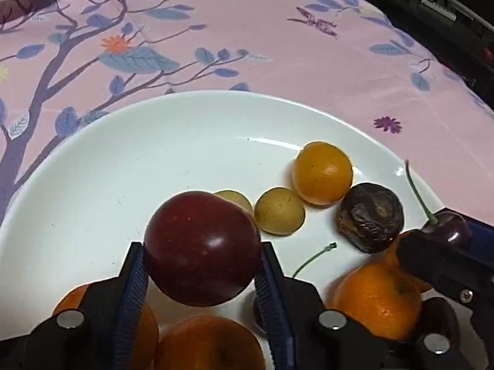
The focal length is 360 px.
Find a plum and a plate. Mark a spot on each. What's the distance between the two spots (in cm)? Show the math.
Plum: at (202, 248), depth ≈ 9.9 cm
Plate: at (113, 155), depth ≈ 19.4 cm
Offset in the image plane ≈ 5.7 cm
Depth offset = 19.4 - 9.9 = 9.5 cm
Straight-line distance = √(offset in the image plane² + depth offset²) = √(5.7² + 9.5²) = 11.1 cm
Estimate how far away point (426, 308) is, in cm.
13.9
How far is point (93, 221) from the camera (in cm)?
17.7
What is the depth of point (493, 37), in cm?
92.0
